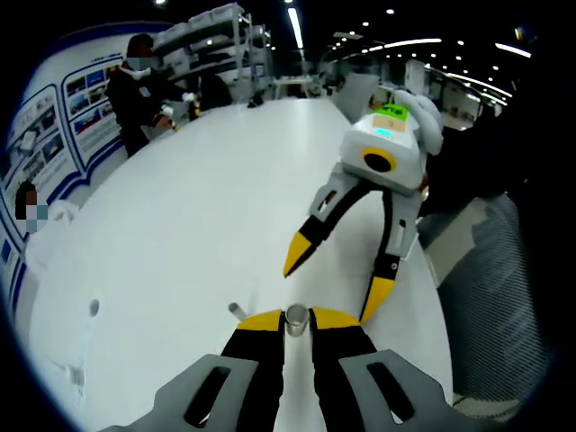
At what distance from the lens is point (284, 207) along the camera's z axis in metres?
0.358

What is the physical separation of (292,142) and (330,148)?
12.8cm

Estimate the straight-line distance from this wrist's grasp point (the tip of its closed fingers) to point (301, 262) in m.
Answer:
0.080

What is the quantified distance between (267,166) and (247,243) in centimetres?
25.2

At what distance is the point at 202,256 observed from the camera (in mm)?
282

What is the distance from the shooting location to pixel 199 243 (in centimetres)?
30.2

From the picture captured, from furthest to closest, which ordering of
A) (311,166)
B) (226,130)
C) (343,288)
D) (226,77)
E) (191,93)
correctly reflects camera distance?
(226,77)
(191,93)
(226,130)
(311,166)
(343,288)

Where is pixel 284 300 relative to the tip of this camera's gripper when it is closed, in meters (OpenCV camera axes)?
(-0.013, 0.043, 0.114)

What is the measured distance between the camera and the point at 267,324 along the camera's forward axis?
8.8 cm

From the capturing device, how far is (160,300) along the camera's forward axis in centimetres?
22.2

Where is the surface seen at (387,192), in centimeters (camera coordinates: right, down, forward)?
(9.1, -2.7, 16.5)

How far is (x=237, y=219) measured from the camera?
0.341 m

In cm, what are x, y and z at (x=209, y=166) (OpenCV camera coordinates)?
(-24.3, -15.8, 50.6)

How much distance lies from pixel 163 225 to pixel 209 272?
0.180 meters

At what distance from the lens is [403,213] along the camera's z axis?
0.500ft

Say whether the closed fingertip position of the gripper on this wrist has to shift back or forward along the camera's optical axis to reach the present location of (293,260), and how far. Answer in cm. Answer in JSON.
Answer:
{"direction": "forward", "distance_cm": 7.3}

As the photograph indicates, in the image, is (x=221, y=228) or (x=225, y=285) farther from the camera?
(x=221, y=228)

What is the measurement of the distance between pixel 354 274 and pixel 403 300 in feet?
0.269

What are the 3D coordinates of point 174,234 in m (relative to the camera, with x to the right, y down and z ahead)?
(-0.229, 0.026, 0.319)

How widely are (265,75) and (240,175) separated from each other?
2.946 m

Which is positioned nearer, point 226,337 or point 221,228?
point 226,337

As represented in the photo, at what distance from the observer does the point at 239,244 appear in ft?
0.980

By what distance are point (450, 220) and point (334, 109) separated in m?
1.018

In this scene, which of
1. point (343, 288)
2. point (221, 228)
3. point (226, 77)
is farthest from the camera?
point (226, 77)

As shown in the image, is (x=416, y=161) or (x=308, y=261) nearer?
(x=416, y=161)

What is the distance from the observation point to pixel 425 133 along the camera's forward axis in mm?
105

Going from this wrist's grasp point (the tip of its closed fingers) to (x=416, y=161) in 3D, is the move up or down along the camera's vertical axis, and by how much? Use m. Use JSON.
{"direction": "up", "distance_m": 0.099}
